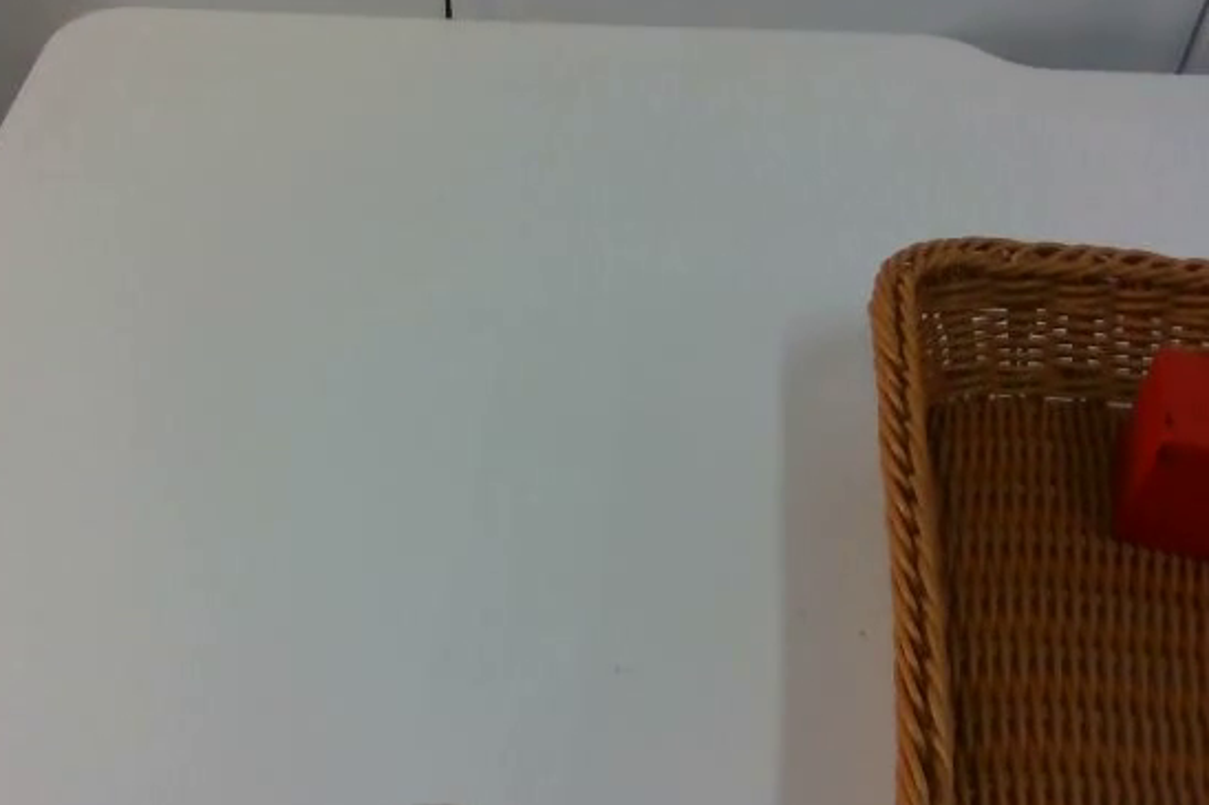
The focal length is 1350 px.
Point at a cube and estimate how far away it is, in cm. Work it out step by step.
Position in the image: (1170, 455)
Opposite edges: (1161, 351), (1161, 550)
Size in pixels = 550 - 351 = 199 px
Real size ~ 6.9 cm
Depth = focal length * real size / size in pixels = 1350 * 6.9 / 199 = 46.8 cm
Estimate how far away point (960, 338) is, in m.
0.53
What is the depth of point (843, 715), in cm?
45.7
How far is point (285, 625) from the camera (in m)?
0.48
